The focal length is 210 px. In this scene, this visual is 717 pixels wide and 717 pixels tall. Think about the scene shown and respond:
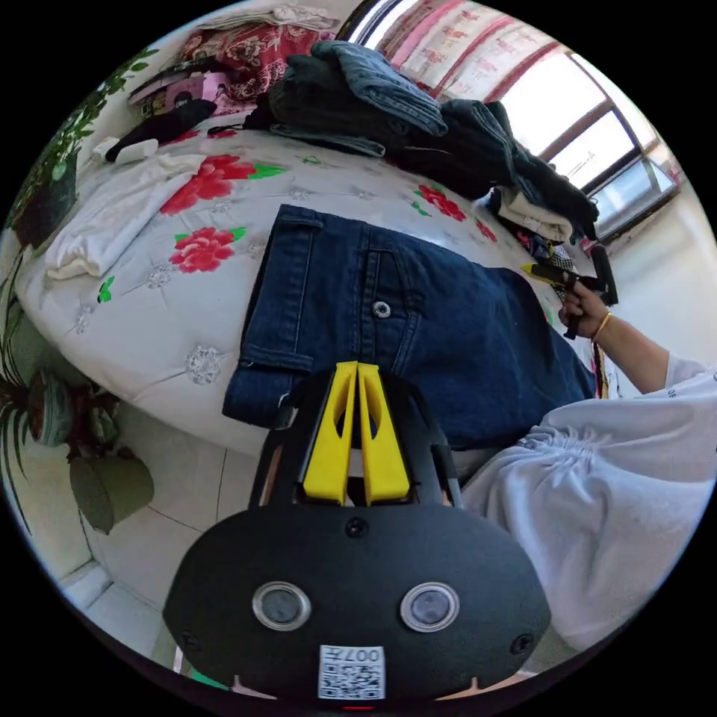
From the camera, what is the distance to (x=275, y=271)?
0.722 ft

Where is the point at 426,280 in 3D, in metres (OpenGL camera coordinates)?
(0.088, 0.116, -0.273)

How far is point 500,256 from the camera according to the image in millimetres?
564

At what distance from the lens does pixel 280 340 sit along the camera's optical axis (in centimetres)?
20.0

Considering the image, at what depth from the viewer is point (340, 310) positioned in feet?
0.76

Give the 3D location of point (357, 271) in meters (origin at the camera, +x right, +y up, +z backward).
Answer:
(-0.008, 0.115, -0.250)

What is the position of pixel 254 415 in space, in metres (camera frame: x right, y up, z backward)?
(-0.099, -0.047, -0.171)

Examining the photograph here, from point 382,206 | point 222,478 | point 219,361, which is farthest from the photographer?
point 222,478

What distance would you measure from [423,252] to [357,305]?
14.4 centimetres

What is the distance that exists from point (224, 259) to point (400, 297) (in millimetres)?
245

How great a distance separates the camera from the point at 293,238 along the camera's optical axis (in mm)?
237

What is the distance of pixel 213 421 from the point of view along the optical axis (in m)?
0.19

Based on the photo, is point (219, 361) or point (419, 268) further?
point (419, 268)

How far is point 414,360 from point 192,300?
27.8 cm

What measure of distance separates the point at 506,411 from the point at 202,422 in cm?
40.2

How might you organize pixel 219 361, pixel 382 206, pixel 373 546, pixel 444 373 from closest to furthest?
pixel 373 546, pixel 219 361, pixel 444 373, pixel 382 206

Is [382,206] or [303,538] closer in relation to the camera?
[303,538]

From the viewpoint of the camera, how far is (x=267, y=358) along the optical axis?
0.623 ft

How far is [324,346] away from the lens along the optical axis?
8.49 inches

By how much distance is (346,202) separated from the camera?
0.35m

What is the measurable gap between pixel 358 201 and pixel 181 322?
0.40m

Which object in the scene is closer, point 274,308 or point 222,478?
point 274,308

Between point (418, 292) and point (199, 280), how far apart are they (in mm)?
289
